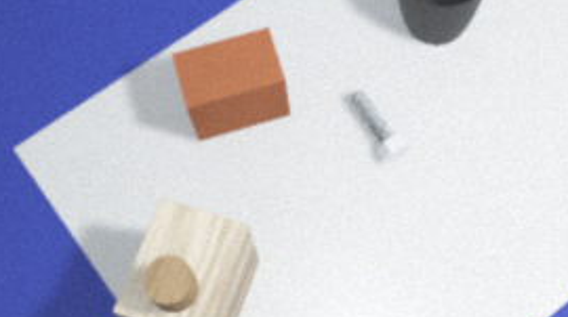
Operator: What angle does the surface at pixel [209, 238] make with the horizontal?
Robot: 0 degrees
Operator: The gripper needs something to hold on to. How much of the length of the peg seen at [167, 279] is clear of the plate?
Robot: 0.9 in
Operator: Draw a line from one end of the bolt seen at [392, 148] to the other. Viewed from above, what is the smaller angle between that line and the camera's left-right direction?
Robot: 59 degrees
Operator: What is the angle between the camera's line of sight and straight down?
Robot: 20 degrees
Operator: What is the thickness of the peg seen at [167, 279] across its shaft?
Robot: 1.0 in
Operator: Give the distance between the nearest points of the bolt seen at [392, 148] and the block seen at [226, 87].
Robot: 1.5 in
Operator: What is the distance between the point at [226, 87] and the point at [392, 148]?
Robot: 4.4 in
